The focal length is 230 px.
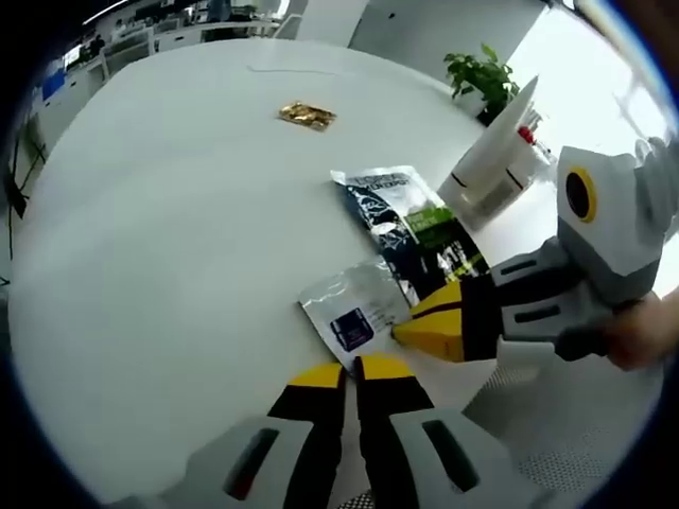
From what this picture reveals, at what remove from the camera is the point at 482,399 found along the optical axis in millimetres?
134

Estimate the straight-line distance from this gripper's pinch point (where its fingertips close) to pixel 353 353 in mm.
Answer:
14

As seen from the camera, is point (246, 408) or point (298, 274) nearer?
point (246, 408)

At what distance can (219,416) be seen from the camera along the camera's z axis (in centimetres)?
8.4

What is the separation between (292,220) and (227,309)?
0.079 meters

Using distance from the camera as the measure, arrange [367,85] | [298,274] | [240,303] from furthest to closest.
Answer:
[367,85]
[298,274]
[240,303]

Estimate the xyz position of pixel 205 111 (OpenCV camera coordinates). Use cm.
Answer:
(-17.5, -18.0, 20.0)

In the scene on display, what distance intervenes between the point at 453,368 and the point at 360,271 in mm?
105

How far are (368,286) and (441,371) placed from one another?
0.085m

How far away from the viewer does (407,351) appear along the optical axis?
0.452 feet

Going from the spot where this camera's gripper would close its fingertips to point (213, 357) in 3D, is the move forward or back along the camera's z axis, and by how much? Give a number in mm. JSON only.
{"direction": "back", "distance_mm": 24}

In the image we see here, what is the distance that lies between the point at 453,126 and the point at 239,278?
57.4cm

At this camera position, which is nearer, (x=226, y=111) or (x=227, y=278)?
(x=227, y=278)

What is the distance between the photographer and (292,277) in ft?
0.459

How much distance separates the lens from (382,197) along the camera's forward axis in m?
0.198

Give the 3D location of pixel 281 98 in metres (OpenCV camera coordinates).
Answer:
(-0.090, -0.226, 0.259)

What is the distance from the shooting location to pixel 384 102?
0.364 meters

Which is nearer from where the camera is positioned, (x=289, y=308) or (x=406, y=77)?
(x=289, y=308)

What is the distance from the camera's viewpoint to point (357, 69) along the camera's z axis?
0.489 metres

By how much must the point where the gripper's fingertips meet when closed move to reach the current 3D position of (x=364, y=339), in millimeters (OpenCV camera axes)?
(15, 3, 9)

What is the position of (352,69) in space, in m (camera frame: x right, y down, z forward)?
(0.025, -0.517, 0.471)

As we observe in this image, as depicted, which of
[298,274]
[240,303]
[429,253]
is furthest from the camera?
[429,253]

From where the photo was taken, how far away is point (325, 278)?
14.7 cm

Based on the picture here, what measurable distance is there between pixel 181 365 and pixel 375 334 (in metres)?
0.122

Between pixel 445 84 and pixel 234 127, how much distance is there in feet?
5.366

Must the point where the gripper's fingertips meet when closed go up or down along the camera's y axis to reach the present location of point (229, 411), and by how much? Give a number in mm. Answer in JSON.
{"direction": "down", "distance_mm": 36}

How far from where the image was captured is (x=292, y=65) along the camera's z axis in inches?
14.60
